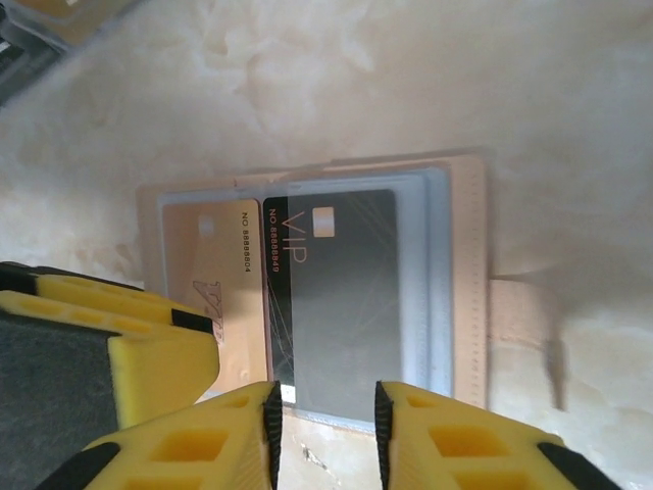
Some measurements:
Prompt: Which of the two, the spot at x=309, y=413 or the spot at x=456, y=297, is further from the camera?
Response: The spot at x=309, y=413 is the more distant one.

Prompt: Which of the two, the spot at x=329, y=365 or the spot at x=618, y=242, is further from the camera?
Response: The spot at x=329, y=365 is the more distant one.

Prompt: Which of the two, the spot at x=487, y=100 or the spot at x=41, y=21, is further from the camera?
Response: The spot at x=41, y=21 is the more distant one.

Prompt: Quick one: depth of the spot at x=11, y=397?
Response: Depth: 9.3 cm.

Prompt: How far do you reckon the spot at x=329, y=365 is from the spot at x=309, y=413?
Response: My estimate is 2.4 cm.

